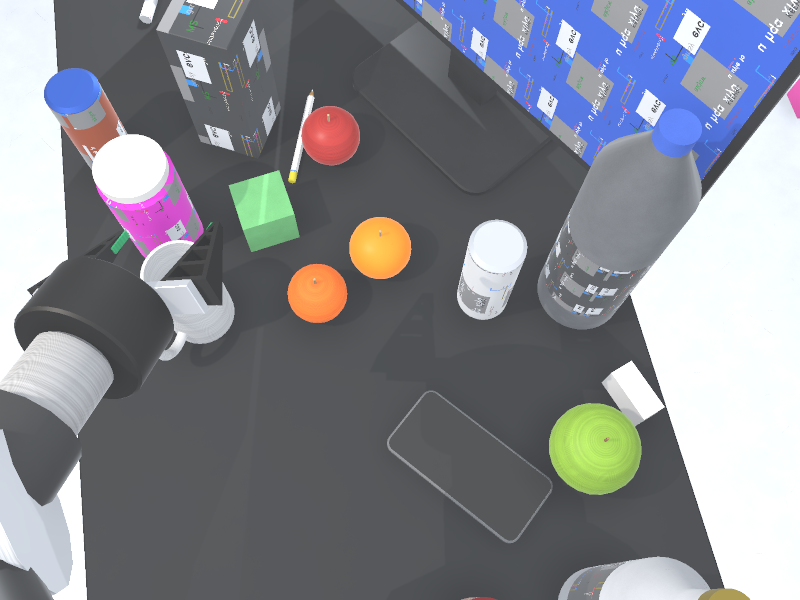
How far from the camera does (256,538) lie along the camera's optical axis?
747mm

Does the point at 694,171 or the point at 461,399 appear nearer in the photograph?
the point at 694,171

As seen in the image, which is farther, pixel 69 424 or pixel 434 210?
pixel 434 210

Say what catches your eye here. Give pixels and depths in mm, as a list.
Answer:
- can (490, 268): 706 mm
- phone (470, 466): 766 mm

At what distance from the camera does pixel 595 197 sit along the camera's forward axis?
2.030 ft

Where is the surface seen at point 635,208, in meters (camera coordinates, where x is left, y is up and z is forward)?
(-0.178, 0.069, 0.598)

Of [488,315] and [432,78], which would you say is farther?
[432,78]

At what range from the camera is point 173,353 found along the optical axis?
77.1cm

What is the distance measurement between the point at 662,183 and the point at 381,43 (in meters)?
0.48

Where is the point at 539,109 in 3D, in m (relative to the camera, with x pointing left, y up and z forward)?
(-0.141, 0.193, 0.802)

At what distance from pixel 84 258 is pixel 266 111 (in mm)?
465

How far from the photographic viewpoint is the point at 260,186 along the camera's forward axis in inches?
32.23

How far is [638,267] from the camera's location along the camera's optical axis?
67.6 centimetres

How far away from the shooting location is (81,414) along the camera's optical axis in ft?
1.37

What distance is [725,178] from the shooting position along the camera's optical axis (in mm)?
1712

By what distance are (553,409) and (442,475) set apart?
13.2 cm

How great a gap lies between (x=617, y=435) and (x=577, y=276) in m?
0.15

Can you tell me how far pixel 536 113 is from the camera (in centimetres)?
81.1
